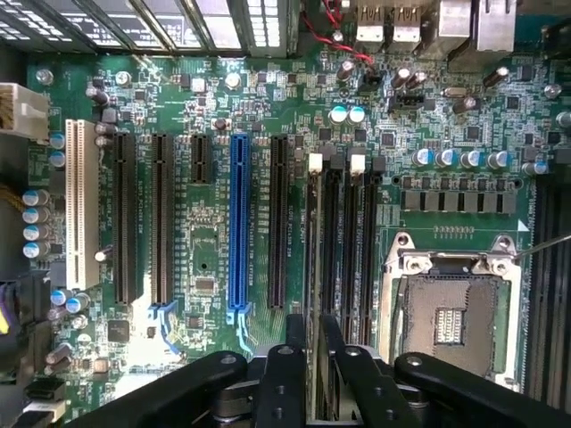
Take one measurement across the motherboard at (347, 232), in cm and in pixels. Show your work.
Real size ≈ 26.7 cm
Opposite edges: (42, 237), (532, 229)
Size in pixels = sqrt((532 - 42)^2 + (237 - 229)^2) = 490 px
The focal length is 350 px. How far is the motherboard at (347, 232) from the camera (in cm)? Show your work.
Depth = focal length * real size / size in pixels = 350 * 26.7 / 490 = 19.1 cm
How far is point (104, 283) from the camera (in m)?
0.192
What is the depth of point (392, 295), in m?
0.191
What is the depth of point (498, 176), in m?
0.189
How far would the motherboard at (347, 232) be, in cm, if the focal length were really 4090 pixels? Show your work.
Depth = focal length * real size / size in pixels = 4090 * 26.7 / 490 = 222.9 cm
